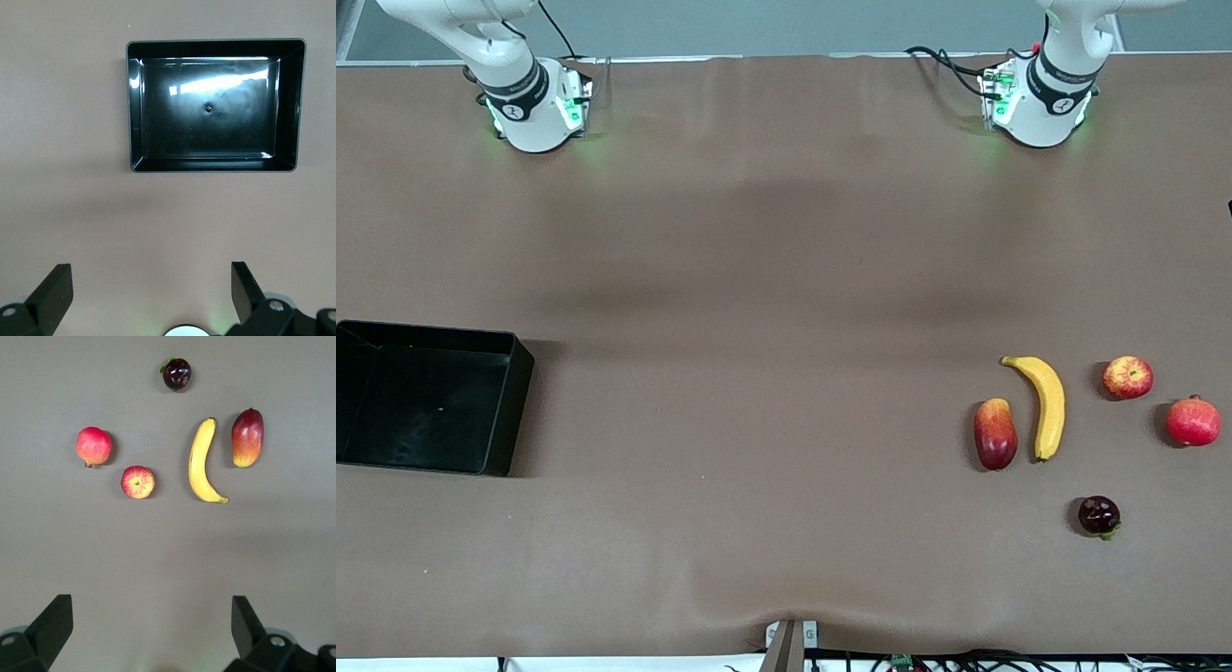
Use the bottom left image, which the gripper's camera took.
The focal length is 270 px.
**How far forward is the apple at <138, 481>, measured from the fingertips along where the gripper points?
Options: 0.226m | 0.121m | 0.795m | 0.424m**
0.424m

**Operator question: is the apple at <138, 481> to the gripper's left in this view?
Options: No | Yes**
Yes

